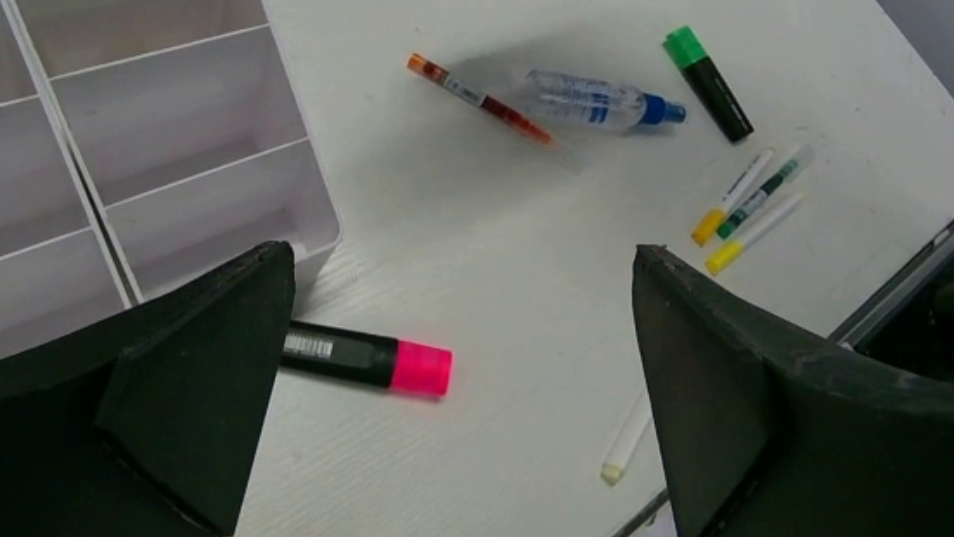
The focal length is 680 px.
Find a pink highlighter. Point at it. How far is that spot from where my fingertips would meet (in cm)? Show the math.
Where the fingertips would meet: pixel (459, 258), depth ≈ 14.9 cm
Pink highlighter: pixel (390, 364), depth ≈ 36.7 cm
Forward = object depth - fingertip depth = 36.7 - 14.9 = 21.8 cm
Right of the fingertips ≈ -4.5 cm
Down from the fingertips ≈ 8.2 cm
Total distance = √(forward² + right² + down²) = √(21.8² + (-4.5)² + 8.2²) = 23.7 cm
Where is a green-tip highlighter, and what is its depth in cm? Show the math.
Location: (688, 52)
Opposite edges: (673, 32), (743, 137)
Size in pixels = √((743 - 673)² + (137 - 32)²) = 126 px
Real size ≈ 10.4 cm
Distance = focal length · real size / size in pixels = 680 · 10.4 / 126 = 56.1 cm
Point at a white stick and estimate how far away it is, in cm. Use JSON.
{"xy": [618, 459], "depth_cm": 40.3}
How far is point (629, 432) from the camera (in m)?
0.414
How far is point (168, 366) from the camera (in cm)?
9.2
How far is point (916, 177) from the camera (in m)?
0.623
